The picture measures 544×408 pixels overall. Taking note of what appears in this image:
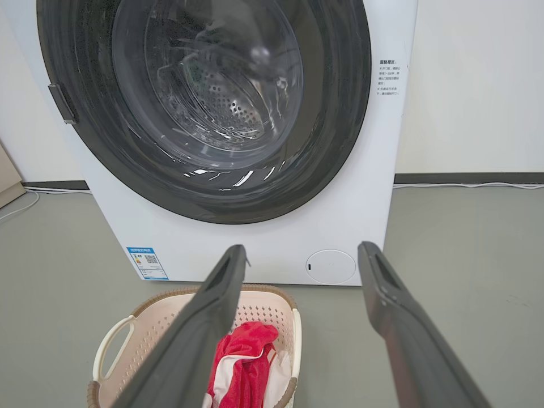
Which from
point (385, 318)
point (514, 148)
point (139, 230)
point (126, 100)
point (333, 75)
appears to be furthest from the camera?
point (514, 148)

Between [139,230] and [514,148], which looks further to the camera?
[514,148]

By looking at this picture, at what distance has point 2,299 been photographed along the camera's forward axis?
826mm

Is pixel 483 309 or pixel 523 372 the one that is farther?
pixel 483 309

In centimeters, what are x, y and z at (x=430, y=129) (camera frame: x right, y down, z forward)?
(57.0, -27.0, 97.7)

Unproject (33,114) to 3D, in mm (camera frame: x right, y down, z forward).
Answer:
(-976, -365, 1234)

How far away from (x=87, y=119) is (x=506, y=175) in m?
1.319

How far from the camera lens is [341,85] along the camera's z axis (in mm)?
419

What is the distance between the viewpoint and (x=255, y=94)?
0.513 metres

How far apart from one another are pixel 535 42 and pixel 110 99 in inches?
45.00

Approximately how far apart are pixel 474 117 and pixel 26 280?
1.559 m

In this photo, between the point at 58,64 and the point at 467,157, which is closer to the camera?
the point at 58,64

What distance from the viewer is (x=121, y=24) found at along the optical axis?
469 mm

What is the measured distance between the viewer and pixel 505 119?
91.3cm

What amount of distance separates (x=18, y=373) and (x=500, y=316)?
41.25 inches

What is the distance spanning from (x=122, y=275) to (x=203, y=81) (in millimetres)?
629

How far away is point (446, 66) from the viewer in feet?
2.835

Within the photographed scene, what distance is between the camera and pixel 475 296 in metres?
0.583

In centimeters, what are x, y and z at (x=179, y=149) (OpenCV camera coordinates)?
(-17.2, -10.0, 55.1)

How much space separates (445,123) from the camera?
3.144 ft

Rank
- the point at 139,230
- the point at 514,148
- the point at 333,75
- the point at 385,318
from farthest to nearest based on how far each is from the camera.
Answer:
the point at 514,148 > the point at 139,230 > the point at 333,75 > the point at 385,318

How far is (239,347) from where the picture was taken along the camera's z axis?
0.473m

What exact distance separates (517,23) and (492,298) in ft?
2.632
